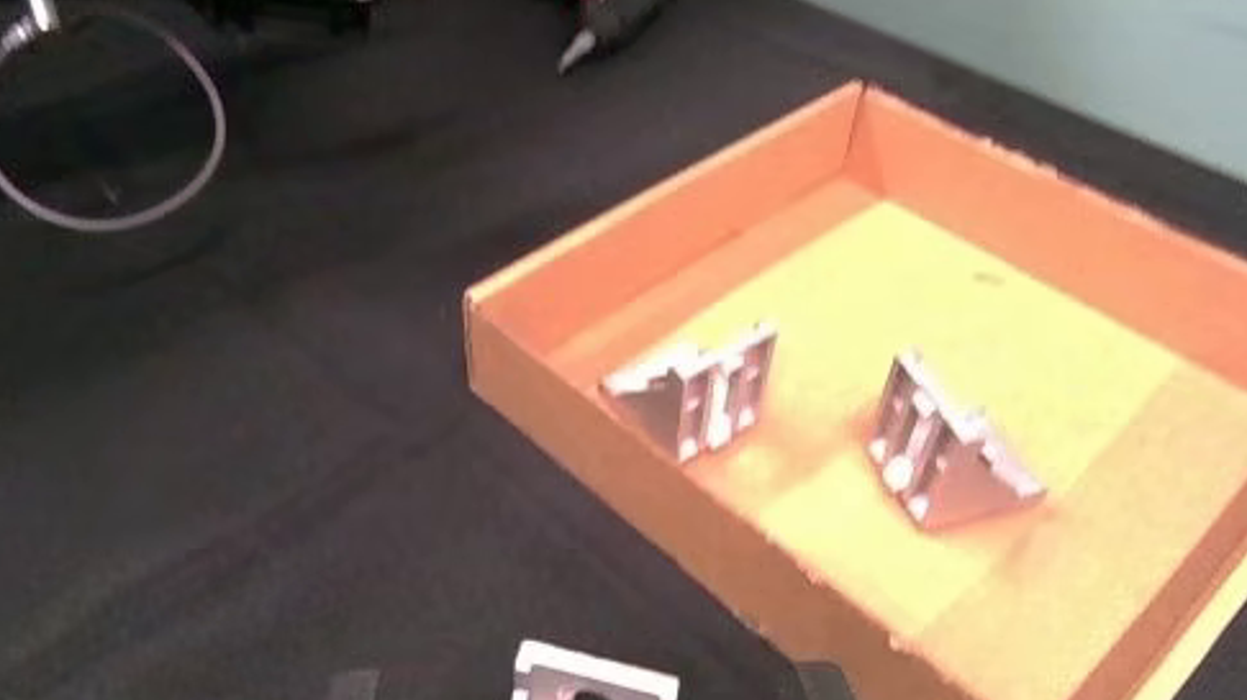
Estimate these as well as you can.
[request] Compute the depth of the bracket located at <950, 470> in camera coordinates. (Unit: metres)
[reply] around 0.271 m
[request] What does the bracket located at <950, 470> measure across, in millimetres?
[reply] around 46 mm
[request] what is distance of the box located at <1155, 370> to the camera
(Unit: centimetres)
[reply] around 34.5 cm
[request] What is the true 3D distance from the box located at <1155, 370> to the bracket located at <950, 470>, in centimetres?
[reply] around 12.9 cm
